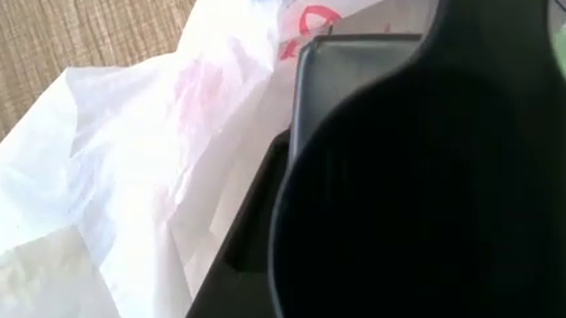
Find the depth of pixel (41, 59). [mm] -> About 210 mm
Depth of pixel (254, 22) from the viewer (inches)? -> About 4.7 in
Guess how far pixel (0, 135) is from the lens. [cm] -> About 20.7 cm
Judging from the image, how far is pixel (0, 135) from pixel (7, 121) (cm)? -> About 0.7 cm
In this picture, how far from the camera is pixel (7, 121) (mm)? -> About 208 mm
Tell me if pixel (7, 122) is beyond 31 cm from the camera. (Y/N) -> N
